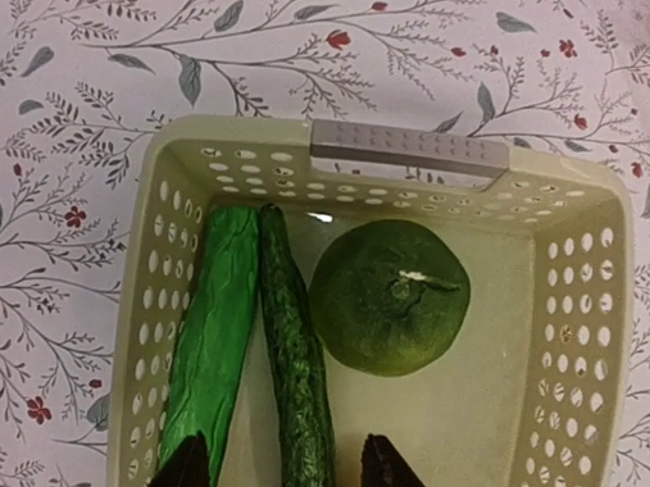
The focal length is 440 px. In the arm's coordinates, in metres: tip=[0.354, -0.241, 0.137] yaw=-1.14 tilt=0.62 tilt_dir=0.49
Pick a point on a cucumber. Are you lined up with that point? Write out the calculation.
Cucumber: pixel (295, 349)
Where the gripper would land if lowered straight down: (297, 382)
Gap right in the picture ~ 0.000 m
Gap up in the picture ~ 0.017 m
Picture right, in the arm's axes = (cos(yaw), sin(yaw)) = (cos(-1.14), sin(-1.14)) = (0.418, -0.909)
Picture up, in the arm's axes = (-sin(yaw), cos(yaw)) = (0.909, 0.418)
Move = gap right * picture right + gap up * picture up = 0.000 * (0.418, -0.909) + 0.017 * (0.909, 0.418) = (0.015, 0.007) m
Target = tip + move = (0.354, -0.241) + (0.015, 0.007) = (0.369, -0.234) m
Distance to move = sqrt(0.015**2 + 0.007**2) = 0.017 m
Lined up (within 0.02 m)? 0.017 < 0.02, so yes
